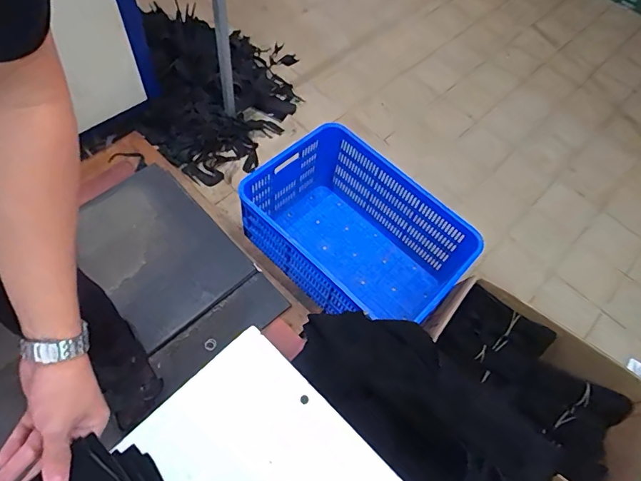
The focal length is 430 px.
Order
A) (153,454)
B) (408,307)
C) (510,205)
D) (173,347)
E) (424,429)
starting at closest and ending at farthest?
1. (153,454)
2. (424,429)
3. (173,347)
4. (408,307)
5. (510,205)

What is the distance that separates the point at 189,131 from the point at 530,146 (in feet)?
4.235

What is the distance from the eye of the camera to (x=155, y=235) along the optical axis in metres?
1.260

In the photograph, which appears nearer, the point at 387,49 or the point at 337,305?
the point at 337,305

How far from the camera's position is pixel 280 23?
212.6 cm

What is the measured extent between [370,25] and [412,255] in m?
1.377

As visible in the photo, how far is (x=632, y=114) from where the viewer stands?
1.814 m

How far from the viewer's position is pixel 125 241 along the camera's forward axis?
4.066 ft

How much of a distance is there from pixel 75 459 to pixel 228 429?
158mm

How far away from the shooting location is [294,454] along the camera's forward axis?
0.502 metres

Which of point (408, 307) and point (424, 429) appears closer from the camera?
point (424, 429)

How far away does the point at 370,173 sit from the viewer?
1.368 metres

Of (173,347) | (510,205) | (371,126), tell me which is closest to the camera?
(173,347)

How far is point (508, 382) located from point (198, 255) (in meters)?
0.900

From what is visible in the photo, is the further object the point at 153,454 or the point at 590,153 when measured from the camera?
the point at 590,153

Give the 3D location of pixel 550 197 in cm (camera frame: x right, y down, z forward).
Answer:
(83.6, -15.7, 155.8)

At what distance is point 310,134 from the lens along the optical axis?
1375 mm

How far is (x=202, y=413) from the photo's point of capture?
0.514 metres

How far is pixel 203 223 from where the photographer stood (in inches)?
52.77

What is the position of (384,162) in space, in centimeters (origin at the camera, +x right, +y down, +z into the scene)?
(19.3, -23.6, 129.3)

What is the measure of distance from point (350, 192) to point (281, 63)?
2.665ft

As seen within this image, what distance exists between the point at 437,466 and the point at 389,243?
927 mm

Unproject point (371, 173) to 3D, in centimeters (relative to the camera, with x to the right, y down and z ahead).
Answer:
(16.3, -21.3, 136.7)
